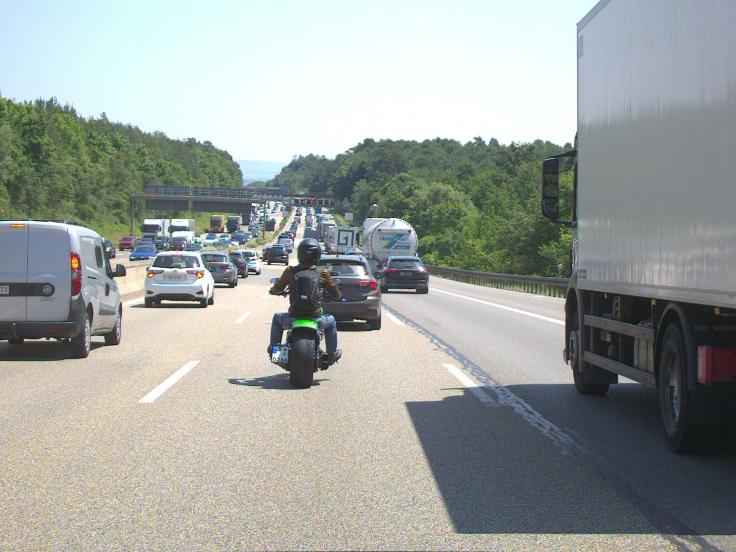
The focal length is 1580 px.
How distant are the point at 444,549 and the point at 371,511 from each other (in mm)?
1143

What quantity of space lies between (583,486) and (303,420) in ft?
14.5

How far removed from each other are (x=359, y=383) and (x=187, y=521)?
31.7 feet

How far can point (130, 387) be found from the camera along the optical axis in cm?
1751

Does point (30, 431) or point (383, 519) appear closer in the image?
point (383, 519)

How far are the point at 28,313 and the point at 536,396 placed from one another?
729cm

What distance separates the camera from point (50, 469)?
10982mm

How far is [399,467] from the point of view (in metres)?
11.3

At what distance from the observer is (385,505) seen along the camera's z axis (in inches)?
380

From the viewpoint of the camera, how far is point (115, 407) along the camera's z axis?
1516cm

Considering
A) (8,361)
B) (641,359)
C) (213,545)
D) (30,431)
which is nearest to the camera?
(213,545)

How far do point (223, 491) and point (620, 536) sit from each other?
2.63m

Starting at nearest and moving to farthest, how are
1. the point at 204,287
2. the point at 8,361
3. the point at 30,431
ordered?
the point at 30,431, the point at 8,361, the point at 204,287

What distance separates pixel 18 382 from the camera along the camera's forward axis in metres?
18.0

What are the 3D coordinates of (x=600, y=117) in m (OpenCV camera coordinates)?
(2.33, -1.58, 15.83)

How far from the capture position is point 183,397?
16.4 m

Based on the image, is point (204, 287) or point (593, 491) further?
point (204, 287)

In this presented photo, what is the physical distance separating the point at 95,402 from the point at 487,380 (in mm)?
5619

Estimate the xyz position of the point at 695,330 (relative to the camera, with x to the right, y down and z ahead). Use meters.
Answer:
(2.48, 0.41, 11.95)

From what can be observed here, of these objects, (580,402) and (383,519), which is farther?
(580,402)

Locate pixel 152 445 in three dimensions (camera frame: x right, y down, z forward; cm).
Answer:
(-170, 133, 1237)

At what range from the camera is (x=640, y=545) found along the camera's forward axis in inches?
331

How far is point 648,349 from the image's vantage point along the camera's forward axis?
1490cm
